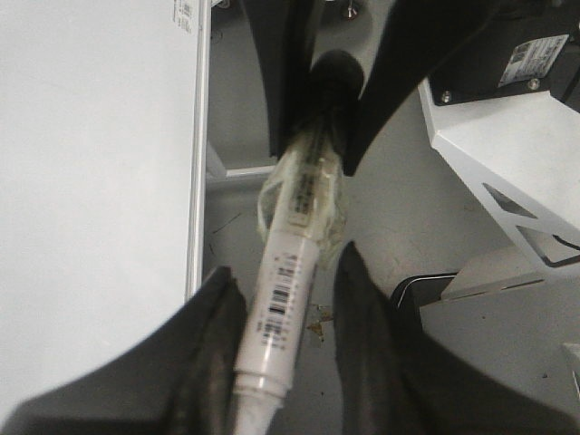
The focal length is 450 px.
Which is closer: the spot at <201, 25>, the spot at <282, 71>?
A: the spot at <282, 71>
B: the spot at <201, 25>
A: the spot at <282, 71>
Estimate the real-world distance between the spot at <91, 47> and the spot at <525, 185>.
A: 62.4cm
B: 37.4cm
B: 37.4cm
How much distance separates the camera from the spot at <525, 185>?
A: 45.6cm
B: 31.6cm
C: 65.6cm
B: 31.6cm
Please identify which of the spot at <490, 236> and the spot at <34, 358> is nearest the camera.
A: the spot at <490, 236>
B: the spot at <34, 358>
B: the spot at <34, 358>
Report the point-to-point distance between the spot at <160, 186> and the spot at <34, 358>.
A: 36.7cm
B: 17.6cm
B: 17.6cm
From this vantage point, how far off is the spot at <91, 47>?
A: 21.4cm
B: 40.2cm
B: 40.2cm
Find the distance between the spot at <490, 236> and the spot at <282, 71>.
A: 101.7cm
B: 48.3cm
A: 101.7cm
